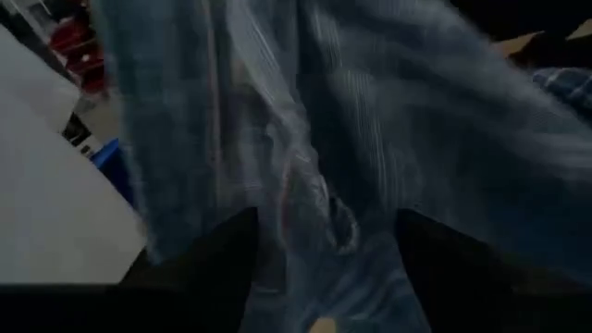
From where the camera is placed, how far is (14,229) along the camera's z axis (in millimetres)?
294

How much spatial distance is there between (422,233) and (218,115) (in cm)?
8.1

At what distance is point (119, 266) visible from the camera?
38.8 cm

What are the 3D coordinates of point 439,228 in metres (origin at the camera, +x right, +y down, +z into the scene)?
(0.040, 0.017, 0.085)

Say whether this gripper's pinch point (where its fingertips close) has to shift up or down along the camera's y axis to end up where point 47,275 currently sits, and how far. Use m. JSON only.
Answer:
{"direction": "down", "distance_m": 0.093}

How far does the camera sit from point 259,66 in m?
0.108

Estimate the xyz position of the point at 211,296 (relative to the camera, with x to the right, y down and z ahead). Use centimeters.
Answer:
(-1.8, 2.7, 6.3)

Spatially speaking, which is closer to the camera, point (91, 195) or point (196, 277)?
point (196, 277)

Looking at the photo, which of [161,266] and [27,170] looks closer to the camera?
[161,266]

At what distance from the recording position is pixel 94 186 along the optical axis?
1.254 feet

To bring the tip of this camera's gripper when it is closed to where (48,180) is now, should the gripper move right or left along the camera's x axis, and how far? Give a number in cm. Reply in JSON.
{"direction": "left", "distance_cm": 28.7}

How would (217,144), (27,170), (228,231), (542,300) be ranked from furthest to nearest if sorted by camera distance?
1. (27,170)
2. (217,144)
3. (228,231)
4. (542,300)

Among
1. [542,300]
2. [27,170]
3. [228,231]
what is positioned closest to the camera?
[542,300]

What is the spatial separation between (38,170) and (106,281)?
0.153m

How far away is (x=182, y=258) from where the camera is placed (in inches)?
2.66

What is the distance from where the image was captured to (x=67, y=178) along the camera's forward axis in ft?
1.141

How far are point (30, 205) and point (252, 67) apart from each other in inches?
13.31

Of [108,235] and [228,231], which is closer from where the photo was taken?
[228,231]

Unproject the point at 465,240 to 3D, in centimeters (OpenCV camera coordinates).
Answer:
(4.3, 1.8, 7.7)

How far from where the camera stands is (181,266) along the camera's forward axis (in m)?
0.064

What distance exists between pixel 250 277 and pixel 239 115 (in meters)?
0.058

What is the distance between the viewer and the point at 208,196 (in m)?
0.116

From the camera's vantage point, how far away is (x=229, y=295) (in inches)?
2.92

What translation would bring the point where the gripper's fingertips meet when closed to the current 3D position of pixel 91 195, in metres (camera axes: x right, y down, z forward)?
(-0.272, 0.013, 0.266)

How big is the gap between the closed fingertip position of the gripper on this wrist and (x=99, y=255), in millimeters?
372

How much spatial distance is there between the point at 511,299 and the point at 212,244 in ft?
0.210

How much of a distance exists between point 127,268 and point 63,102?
22.2 cm
